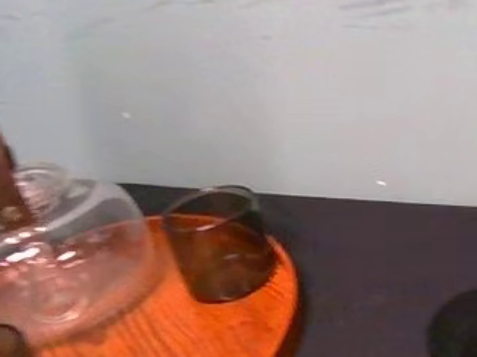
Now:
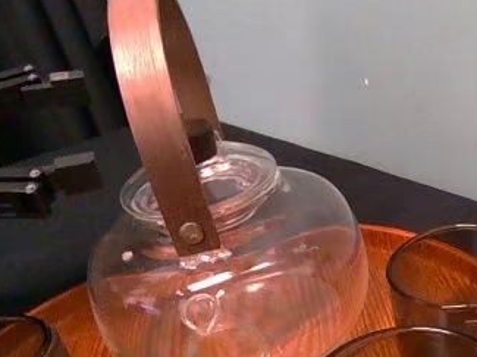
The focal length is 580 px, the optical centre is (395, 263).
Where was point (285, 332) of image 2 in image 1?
[95, 278]
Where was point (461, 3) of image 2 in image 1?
[187, 48]
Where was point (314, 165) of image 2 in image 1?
hidden
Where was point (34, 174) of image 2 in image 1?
out of view
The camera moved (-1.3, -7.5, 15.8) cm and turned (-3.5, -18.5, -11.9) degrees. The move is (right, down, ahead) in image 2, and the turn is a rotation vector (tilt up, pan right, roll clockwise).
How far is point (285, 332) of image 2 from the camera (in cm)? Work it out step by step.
Same point in image 1: (95, 278)
Lens distortion: small
Corrected for the turn = (95, 278) rotated by (3.5, 18.5, 11.9) degrees = (309, 205)
Disparity in y = 205 − 332 = -127 px
Pixels from centre = 205 − 263 = -58 px
Depth = (focal length × move down − pixels from centre × move ahead) ÷ disparity = (580 × (-7.5) − (-58) × 15.8) ÷ (-127) = (-4350 − (-916.4)) ÷ (-127) = -3433.6 ÷ (-127) = 27.0 cm
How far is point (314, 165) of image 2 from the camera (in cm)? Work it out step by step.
Same point in image 1: hidden, so can't triangulate
Estimated depth ≈ 56.5 cm
